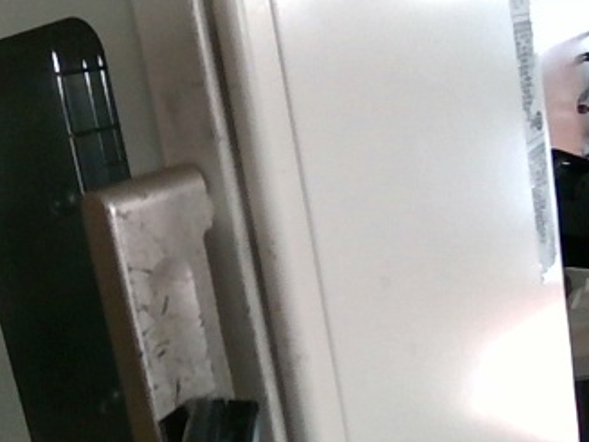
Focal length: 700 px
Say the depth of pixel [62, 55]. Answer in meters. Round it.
0.19 meters
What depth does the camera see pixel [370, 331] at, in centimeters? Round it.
18 centimeters
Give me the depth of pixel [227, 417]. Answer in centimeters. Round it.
14 centimeters
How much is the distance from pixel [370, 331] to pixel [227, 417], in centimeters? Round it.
5 centimeters
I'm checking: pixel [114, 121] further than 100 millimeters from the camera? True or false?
true
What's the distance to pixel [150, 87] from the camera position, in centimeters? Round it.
16 centimeters
